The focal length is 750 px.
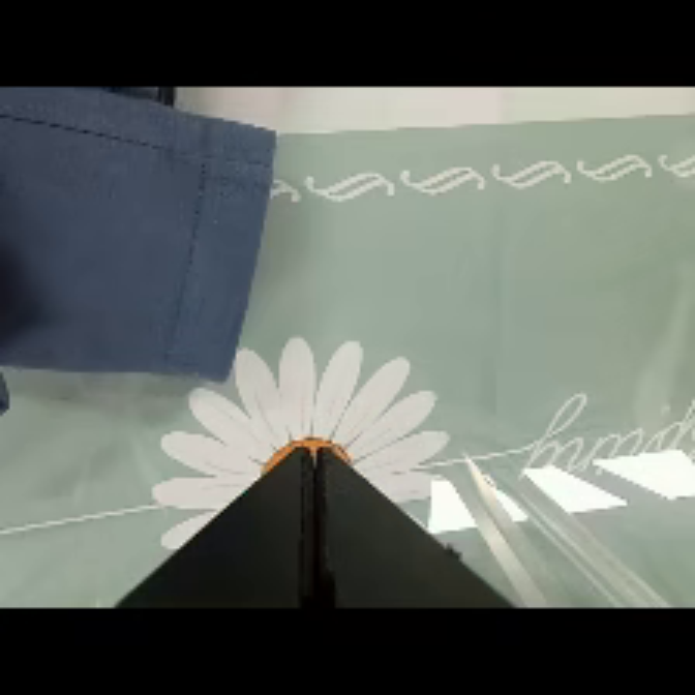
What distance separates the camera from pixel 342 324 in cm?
27.9

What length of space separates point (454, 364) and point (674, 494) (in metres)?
0.136

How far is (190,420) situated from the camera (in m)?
0.276

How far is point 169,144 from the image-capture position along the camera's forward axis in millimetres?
221

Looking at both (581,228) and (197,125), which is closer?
(197,125)

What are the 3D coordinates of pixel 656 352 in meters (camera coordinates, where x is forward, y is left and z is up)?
(0.318, -0.142, 0.003)

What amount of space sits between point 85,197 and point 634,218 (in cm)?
20.8

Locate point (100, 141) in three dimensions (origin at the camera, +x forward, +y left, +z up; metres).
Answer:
(0.216, 0.065, 0.063)

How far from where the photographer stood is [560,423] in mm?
318

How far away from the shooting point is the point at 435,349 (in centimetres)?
29.2

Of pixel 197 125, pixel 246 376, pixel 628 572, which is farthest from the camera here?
pixel 628 572

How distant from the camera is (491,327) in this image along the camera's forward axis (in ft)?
0.969

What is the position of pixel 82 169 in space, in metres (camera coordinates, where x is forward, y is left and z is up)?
(0.217, 0.070, 0.056)

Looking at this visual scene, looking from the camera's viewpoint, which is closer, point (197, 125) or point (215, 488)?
point (197, 125)

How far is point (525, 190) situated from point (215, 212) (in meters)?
0.121

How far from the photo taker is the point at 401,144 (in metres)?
0.263

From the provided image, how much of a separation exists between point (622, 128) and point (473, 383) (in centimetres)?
11.2

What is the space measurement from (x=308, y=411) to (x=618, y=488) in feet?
0.500

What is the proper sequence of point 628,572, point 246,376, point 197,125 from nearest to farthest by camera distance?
point 197,125, point 246,376, point 628,572

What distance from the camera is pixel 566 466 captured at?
1.068 feet

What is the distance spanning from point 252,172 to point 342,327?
74mm

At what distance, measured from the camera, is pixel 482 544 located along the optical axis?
32.8 cm

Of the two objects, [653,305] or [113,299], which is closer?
[113,299]
